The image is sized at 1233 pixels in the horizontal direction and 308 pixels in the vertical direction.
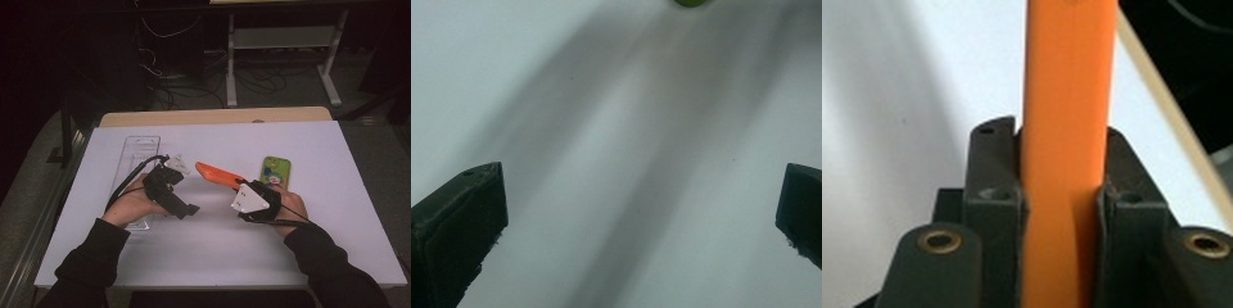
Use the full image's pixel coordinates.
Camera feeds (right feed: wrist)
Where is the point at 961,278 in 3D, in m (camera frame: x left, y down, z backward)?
(0.008, 0.015, -0.062)

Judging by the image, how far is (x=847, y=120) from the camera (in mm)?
177

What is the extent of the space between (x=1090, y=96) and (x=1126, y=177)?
0.015 m

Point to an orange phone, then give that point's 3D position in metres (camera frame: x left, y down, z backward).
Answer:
(1071, 75), at (-0.006, -0.011, -0.075)

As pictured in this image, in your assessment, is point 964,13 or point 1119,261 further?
point 964,13

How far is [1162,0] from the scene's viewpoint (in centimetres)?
148.2

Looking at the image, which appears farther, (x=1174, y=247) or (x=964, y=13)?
(x=964, y=13)

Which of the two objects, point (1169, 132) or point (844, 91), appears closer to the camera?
point (844, 91)

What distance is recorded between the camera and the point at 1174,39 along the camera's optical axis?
147.4cm

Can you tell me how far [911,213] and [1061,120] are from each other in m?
0.116

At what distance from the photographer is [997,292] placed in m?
0.077

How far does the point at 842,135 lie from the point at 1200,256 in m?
0.136

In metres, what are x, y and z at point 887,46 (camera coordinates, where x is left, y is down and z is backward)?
(0.058, -0.044, -0.208)

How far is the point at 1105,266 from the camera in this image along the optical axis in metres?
0.078

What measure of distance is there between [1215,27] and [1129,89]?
1.154 metres

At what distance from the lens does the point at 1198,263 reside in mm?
67

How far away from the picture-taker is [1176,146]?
0.379 metres

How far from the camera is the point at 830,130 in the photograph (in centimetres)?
17.0
